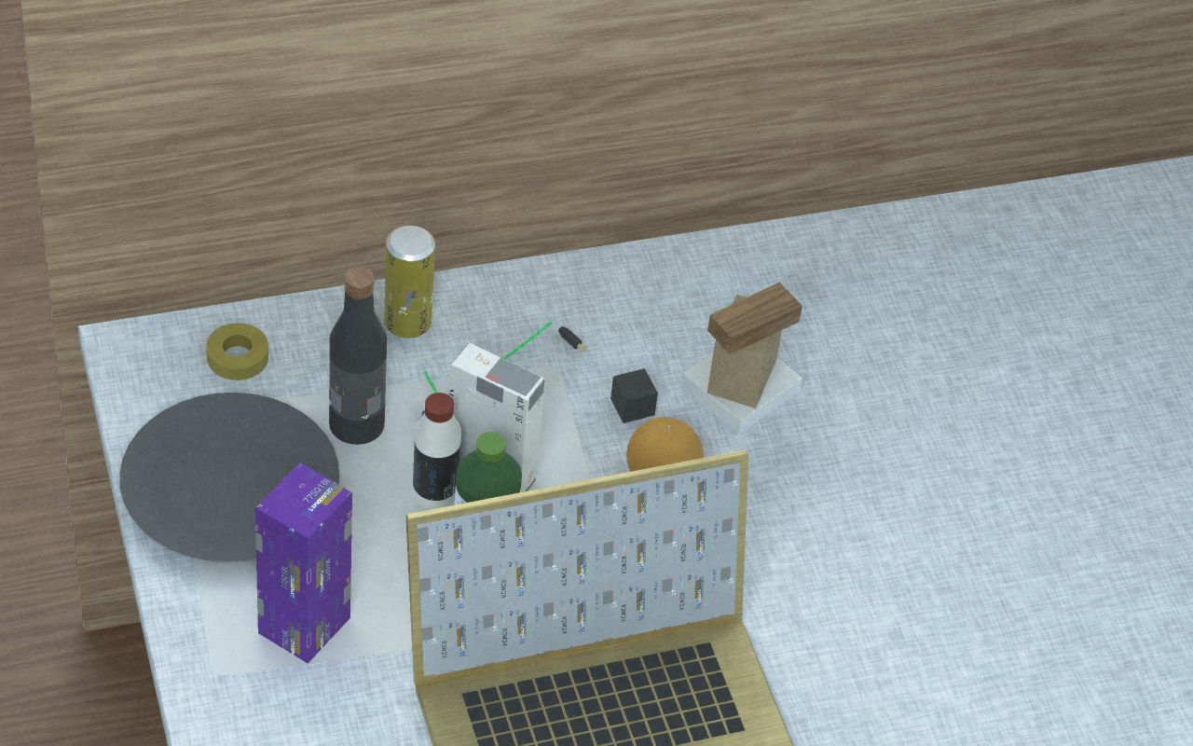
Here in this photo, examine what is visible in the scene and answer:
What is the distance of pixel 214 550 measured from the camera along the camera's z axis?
117.02 inches

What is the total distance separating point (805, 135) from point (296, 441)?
860mm

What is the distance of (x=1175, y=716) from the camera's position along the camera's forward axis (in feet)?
9.652

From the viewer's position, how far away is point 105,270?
3.433 metres

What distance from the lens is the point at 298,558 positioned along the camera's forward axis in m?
2.784

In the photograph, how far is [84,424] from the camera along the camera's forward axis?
3.628 m

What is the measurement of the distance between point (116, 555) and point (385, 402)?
83.7cm

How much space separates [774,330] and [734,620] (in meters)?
0.333

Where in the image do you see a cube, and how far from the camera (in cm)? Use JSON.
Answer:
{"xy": [634, 395], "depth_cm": 312.6}

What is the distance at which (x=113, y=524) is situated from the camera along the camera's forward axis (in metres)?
3.791

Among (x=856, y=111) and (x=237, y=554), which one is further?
(x=856, y=111)

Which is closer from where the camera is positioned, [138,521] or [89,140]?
[138,521]

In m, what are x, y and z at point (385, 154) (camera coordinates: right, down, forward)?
(-0.251, -0.259, 3.416)

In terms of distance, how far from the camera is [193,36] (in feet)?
10.486

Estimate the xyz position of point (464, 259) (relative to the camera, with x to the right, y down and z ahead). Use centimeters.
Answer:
(-16.5, -14.1, 359.3)

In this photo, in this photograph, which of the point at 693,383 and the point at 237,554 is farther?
the point at 693,383

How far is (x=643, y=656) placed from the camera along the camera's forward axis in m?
2.926

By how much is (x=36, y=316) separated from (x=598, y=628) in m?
1.674
